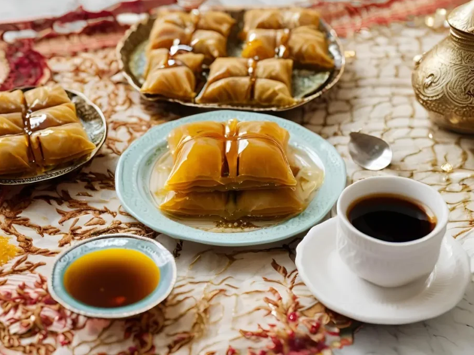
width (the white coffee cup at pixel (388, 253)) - 8.4cm
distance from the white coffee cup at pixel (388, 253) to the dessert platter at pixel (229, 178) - 18.2cm
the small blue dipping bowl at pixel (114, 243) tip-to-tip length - 10.1cm
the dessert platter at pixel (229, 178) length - 20.6cm
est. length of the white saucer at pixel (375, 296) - 13.1cm
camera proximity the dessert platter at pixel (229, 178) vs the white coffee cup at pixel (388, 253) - the white coffee cup
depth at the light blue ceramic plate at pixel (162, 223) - 76.8cm
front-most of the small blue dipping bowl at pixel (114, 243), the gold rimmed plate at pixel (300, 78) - the small blue dipping bowl
